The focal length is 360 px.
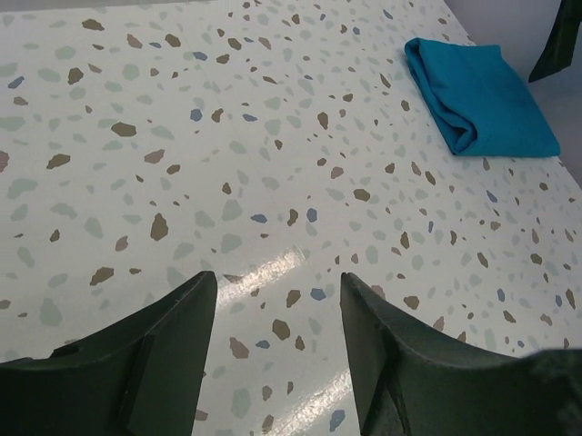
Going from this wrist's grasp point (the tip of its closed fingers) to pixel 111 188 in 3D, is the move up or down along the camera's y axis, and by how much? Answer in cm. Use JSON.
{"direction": "up", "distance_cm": 5.2}

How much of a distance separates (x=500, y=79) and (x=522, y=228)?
0.783 feet

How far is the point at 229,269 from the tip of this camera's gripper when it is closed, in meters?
0.175

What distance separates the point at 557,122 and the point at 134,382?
745 mm

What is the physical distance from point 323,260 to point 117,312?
186mm

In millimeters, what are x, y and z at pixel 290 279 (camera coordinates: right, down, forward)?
(-6, 55, 332)

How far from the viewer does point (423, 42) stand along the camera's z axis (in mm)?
495

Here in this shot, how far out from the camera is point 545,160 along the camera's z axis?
0.566 metres

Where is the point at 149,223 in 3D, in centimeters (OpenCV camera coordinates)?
(-12.7, 0.3, 30.5)

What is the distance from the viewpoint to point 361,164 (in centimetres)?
41.8

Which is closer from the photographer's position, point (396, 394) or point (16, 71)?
point (396, 394)

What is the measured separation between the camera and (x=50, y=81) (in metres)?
0.320

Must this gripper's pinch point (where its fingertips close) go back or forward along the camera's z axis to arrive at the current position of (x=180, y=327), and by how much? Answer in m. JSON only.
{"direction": "back", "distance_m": 0.048}

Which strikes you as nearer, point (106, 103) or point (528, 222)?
point (106, 103)

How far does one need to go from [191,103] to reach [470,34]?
58.5cm

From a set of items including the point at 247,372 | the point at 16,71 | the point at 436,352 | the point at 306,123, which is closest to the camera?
the point at 436,352

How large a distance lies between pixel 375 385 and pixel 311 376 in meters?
0.236

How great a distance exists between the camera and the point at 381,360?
3.23 inches

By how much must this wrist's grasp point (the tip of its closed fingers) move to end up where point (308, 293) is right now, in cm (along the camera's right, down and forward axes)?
(1.9, 4.4, 18.5)

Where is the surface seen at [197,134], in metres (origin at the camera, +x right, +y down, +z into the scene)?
(-0.099, -0.086, 0.354)

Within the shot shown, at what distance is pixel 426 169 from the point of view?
455 millimetres

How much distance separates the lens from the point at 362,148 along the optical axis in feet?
1.404

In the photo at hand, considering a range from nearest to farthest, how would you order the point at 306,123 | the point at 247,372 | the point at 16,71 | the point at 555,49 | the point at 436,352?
the point at 436,352 → the point at 247,372 → the point at 16,71 → the point at 306,123 → the point at 555,49

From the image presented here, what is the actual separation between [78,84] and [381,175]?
32.8 centimetres

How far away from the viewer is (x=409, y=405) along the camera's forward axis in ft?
0.207

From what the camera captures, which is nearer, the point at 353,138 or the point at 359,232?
the point at 359,232

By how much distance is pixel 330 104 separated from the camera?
0.436m
